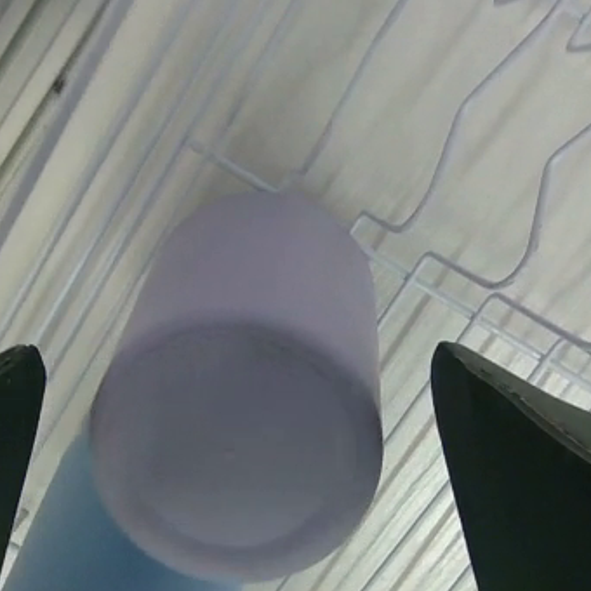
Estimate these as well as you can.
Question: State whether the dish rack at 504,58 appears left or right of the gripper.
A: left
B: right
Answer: B: right

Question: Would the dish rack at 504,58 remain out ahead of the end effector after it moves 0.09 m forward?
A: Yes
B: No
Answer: A: Yes

